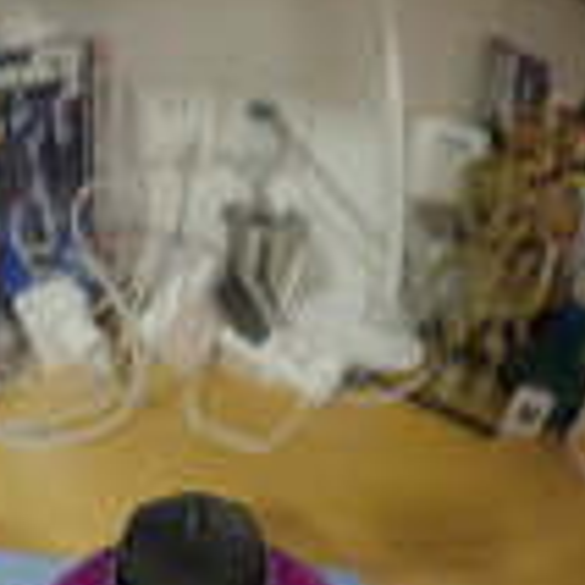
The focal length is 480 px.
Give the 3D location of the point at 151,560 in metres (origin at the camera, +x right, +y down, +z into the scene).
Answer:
(-0.036, 0.073, 0.113)

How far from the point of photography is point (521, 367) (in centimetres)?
49.0

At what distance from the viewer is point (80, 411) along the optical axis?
0.380m

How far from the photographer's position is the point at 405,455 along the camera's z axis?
15.55 inches

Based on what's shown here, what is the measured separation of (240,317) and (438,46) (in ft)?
1.248

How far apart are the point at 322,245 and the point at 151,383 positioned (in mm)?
260

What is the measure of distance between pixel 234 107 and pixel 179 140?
68 millimetres

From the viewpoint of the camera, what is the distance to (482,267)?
0.478 metres

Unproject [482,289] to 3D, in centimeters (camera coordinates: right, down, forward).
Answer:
(20.0, -0.9, 47.7)

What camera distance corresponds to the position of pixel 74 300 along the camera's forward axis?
1.382 feet

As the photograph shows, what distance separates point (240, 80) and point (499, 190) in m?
0.279

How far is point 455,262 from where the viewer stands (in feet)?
1.620

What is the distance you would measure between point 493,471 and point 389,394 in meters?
0.130

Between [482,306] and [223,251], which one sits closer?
[482,306]

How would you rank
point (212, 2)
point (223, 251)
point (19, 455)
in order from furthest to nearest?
point (223, 251) → point (212, 2) → point (19, 455)

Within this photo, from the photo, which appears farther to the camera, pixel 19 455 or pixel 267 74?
pixel 267 74

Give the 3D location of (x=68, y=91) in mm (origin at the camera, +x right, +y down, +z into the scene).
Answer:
(-187, -189, 373)

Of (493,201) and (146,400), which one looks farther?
(493,201)

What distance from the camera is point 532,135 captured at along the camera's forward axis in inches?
18.27

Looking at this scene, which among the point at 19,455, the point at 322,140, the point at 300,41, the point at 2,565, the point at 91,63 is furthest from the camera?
the point at 322,140

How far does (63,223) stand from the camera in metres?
0.429

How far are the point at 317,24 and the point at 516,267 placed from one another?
1.142 ft

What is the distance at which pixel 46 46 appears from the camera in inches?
13.78
